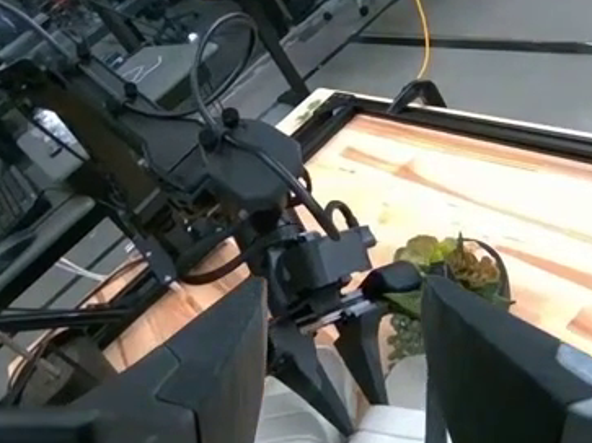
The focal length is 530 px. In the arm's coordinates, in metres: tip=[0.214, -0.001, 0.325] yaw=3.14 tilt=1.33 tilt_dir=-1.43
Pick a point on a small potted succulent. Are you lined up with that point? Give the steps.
Small potted succulent: at (470, 261)
Going straight down, the gripper lands: below the picture
Offset right in the picture ≈ -0.002 m
Offset up in the picture ≈ 0.264 m
Picture right, in the arm's axes = (cos(yaw), sin(yaw)) = (cos(3.14), sin(3.14)) = (-1.000, 0.002)
Picture up, in the arm's axes = (-sin(yaw), cos(yaw)) = (-0.002, -1.000)
Move = offset right · picture right + offset up · picture up = -0.002 · (-1.000, 0.002) + 0.264 · (-0.002, -1.000) = (0.001, -0.264) m
Goal = tip + move = (0.214, -0.001) + (0.001, -0.264) = (0.215, -0.265) m
Distance to move = √(0.001² + (-0.264)²) = 0.264 m
Lined up (within 0.02 m)? 0.264 ≥ 0.02, so no
